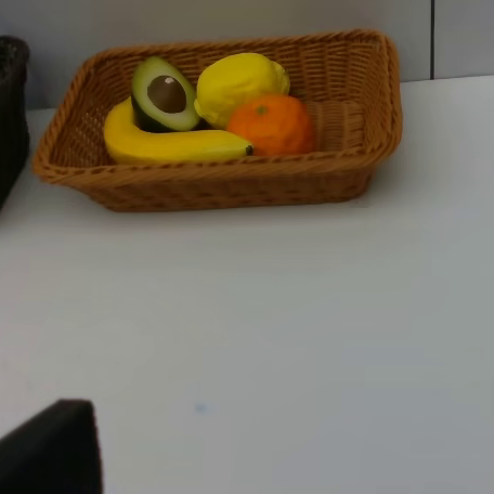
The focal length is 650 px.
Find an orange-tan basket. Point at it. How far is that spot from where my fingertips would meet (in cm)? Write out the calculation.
Where the fingertips would meet: pixel (365, 430), depth ≈ 12.0 cm
Orange-tan basket: pixel (222, 185), depth ≈ 52.8 cm
Forward = object depth - fingertip depth = 52.8 - 12.0 = 40.8 cm
Right of the fingertips ≈ -10.0 cm
Down from the fingertips ≈ -9.3 cm
Distance = sqrt(forward^2 + right^2 + down^2) = sqrt(40.8^2 + (-10.0)^2 + (-9.3)^2) = 43.0 cm
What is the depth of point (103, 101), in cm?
63.3
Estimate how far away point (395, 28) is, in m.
0.633
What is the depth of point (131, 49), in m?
0.639
